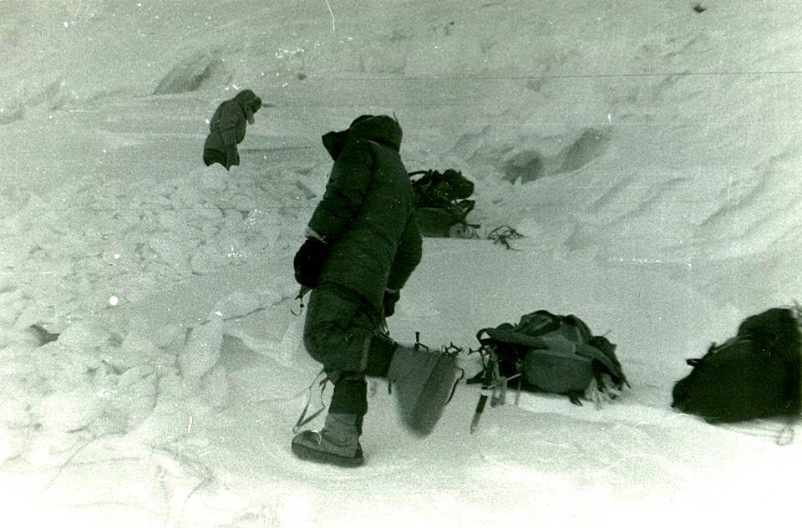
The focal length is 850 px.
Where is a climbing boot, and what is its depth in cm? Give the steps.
Location: (332, 442)
Endpoints: (292, 450), (358, 436)
Size in the image = sqrt((358 - 292)**2 + (450 - 436)**2) = 67 px
Real size ~ 31.8 cm
Depth = focal length * real size / size in the image = 850 * 31.8 / 67 = 403.4 cm
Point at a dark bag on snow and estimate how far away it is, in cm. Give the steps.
Location: (552, 355)
Endpoints: (477, 338), (622, 370)
Size in the image = sqrt((622 - 477)**2 + (370 - 338)**2) = 148 px
Real size ~ 71.4 cm
Depth = focal length * real size / size in the image = 850 * 71.4 / 148 = 410.1 cm
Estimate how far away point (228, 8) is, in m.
4.656
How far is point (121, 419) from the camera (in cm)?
418.9
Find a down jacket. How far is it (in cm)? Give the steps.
Location: (368, 210)
Endpoints: (364, 117), (378, 311)
Size in the image = sqrt((378 - 364)**2 + (311 - 117)**2) = 195 px
Real size ~ 90.6 cm
Depth = focal length * real size / size in the image = 850 * 90.6 / 195 = 394.9 cm
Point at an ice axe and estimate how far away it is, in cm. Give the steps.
Location: (485, 387)
Endpoints: (472, 432), (494, 350)
Size in the image = sqrt((494 - 472)**2 + (432 - 350)**2) = 85 px
Real size ~ 40.9 cm
Depth = focal length * real size / size in the image = 850 * 40.9 / 85 = 409.0 cm
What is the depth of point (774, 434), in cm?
399.2
